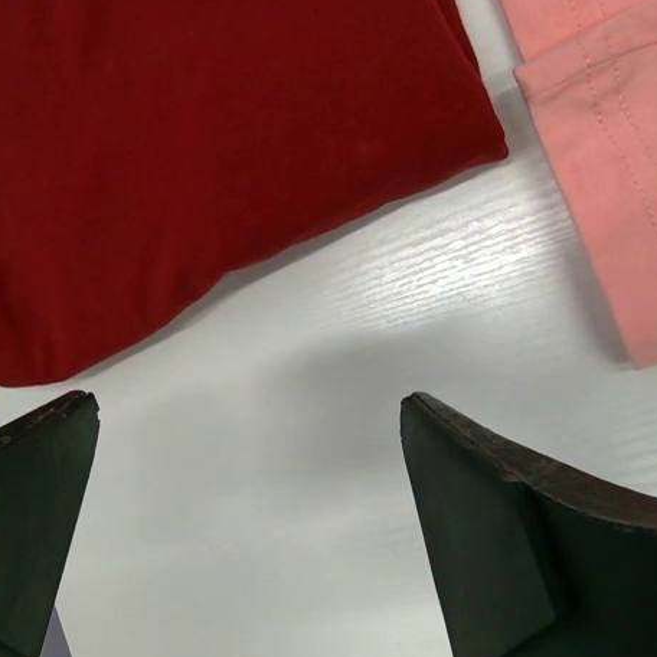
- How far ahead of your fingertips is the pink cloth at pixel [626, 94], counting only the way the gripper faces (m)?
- 0.072 m
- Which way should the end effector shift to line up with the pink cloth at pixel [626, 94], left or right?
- right
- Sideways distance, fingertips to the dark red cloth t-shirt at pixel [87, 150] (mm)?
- 69 mm left
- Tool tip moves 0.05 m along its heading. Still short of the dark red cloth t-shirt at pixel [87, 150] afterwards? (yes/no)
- yes
